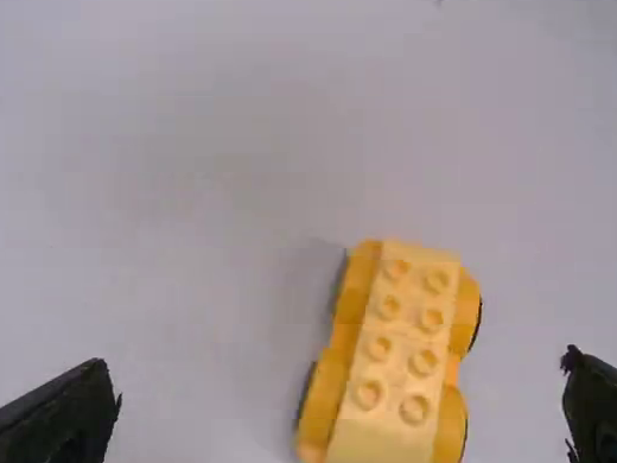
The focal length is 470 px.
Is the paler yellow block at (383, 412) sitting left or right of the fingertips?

right

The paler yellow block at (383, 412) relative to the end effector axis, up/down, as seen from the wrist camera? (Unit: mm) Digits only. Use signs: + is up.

-46

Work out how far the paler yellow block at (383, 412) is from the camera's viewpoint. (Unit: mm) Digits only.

144

